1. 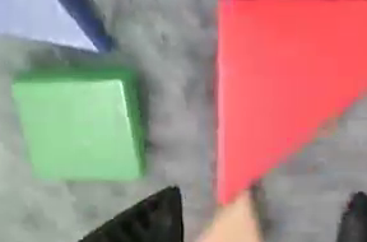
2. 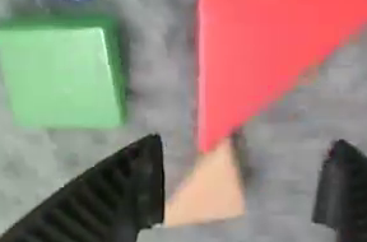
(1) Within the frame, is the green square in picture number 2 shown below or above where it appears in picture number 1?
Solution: above
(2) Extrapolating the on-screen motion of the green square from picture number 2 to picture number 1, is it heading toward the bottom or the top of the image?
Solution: the bottom
